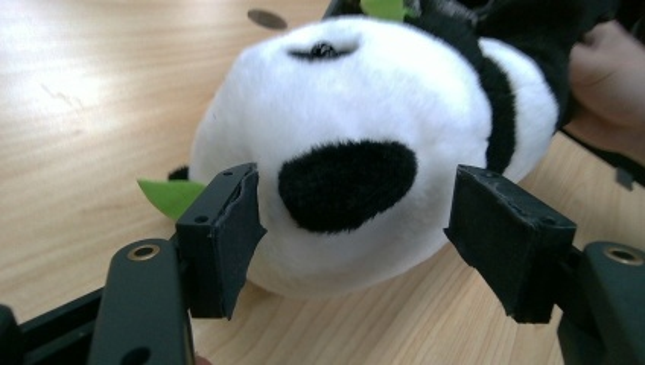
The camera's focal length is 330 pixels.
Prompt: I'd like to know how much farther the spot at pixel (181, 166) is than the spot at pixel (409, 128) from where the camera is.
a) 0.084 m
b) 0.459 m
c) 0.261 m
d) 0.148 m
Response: a

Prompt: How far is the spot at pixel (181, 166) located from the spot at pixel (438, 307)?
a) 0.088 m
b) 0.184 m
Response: b

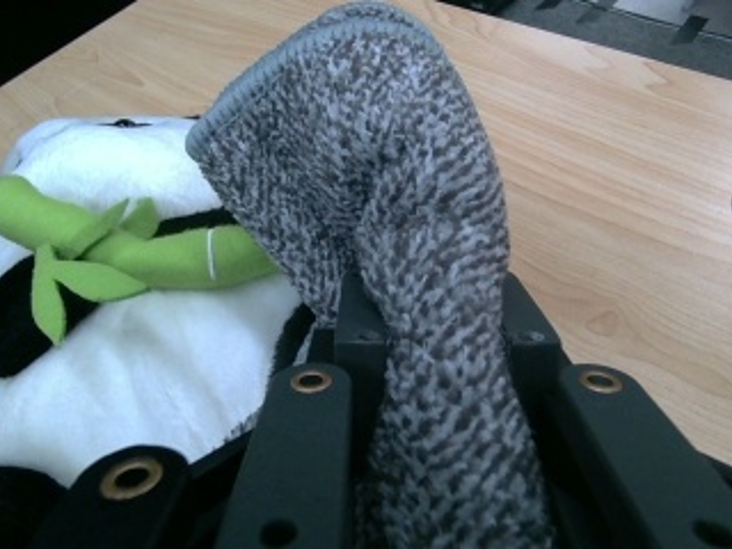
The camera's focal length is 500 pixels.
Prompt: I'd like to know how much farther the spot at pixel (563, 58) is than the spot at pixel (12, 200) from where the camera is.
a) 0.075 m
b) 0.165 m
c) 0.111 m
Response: b

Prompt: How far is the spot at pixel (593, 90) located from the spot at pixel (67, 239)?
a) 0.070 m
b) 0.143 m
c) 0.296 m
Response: c

